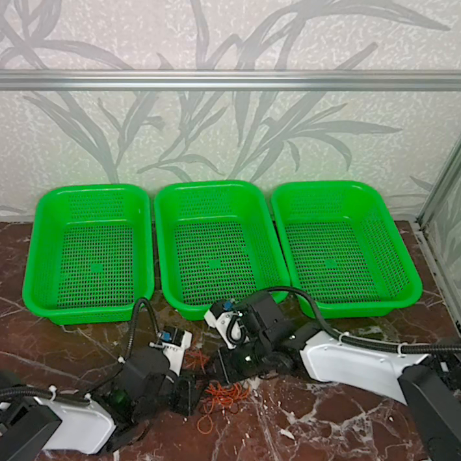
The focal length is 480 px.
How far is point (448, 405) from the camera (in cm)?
48.7
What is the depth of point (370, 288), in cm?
110.1
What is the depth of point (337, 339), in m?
0.645
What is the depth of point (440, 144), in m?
1.121
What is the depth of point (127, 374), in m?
0.714
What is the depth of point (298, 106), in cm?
104.6
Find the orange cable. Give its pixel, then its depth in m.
(244, 408), 0.920 m
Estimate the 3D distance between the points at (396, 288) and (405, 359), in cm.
56.6
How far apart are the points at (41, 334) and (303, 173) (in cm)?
72.6
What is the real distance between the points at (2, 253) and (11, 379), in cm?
71.4
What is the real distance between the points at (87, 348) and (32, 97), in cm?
54.1
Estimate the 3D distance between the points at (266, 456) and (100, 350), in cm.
38.6
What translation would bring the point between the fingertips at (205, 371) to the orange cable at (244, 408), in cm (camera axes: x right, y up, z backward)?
7.5, -7.1, -0.3
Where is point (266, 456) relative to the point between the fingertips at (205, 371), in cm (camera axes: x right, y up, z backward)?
10.8, -14.1, 5.5
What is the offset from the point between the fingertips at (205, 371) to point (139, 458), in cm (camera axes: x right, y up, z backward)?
-12.1, -14.2, 6.0
